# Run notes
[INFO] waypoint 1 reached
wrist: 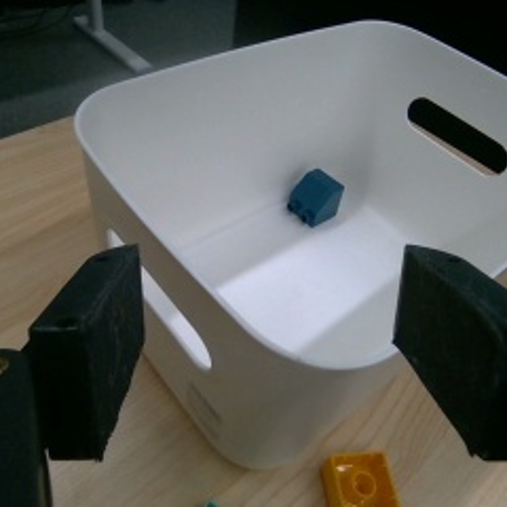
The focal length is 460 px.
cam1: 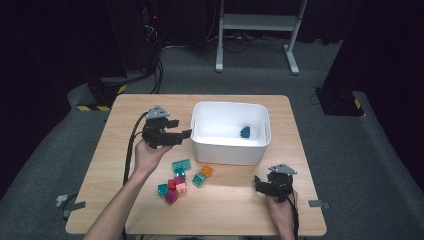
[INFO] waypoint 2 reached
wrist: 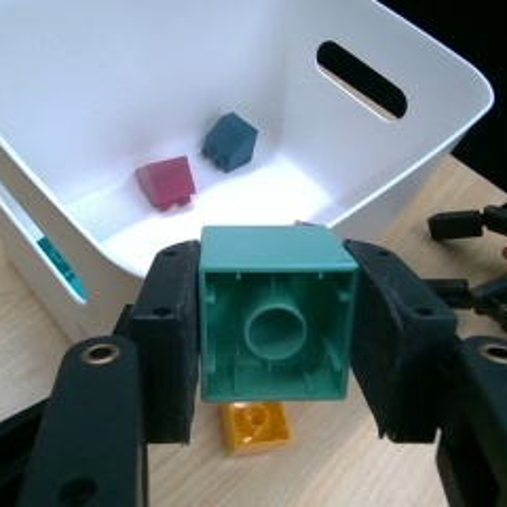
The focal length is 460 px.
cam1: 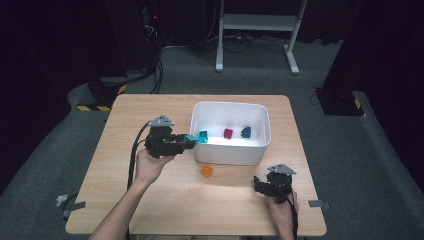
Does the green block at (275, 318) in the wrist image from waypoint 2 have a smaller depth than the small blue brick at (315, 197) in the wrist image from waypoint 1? Yes.
